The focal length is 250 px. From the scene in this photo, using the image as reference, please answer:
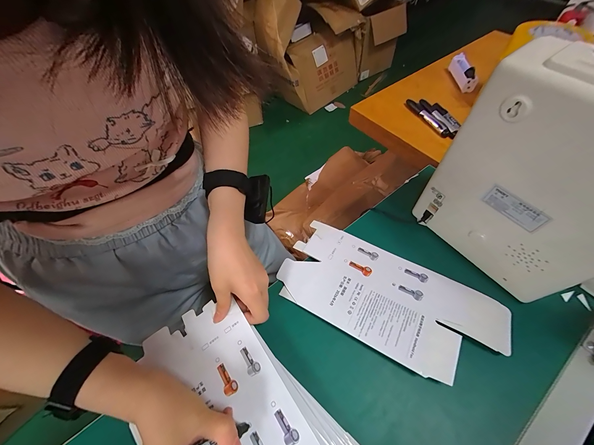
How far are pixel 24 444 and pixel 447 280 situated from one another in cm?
132.4

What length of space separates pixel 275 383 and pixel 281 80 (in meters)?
1.921

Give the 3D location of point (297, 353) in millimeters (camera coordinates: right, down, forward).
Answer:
(1, 166, 317)

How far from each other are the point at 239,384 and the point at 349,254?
8.51 inches

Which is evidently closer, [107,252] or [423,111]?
[107,252]

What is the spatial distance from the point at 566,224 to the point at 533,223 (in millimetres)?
45

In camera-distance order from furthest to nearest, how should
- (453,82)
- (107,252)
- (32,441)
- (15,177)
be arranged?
1. (32,441)
2. (453,82)
3. (107,252)
4. (15,177)

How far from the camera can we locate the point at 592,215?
239 millimetres

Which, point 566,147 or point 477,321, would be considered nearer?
point 566,147

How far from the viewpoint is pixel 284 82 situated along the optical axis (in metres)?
1.789

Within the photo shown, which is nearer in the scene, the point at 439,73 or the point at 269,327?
the point at 269,327

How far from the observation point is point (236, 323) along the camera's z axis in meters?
0.305

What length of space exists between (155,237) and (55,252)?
0.326 feet

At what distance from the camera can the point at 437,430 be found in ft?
0.875

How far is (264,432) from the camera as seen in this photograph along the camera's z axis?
0.246 meters

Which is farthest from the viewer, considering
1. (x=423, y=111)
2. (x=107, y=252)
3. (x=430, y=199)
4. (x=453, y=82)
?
(x=453, y=82)

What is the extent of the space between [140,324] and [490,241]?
520 mm

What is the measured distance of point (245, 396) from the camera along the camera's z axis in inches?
10.36

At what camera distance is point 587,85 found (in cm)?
18.2

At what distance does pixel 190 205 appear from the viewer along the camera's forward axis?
1.159 ft

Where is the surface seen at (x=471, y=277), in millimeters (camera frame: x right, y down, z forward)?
(243, 76, 346)

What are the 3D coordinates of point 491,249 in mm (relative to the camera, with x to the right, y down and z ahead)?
(247, 34, 317)

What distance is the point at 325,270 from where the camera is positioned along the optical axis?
358mm
